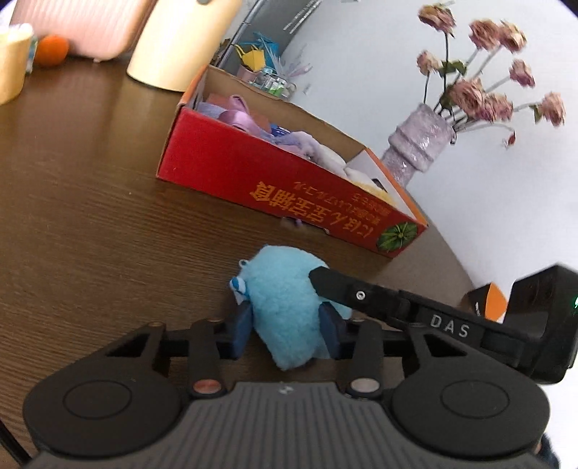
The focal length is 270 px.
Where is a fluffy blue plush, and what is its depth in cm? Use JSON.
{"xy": [277, 287], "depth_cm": 15.0}
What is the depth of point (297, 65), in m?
1.963
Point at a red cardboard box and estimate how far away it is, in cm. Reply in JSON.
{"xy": [209, 157], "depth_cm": 20.5}
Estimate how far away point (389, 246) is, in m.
0.338
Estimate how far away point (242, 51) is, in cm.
214.4
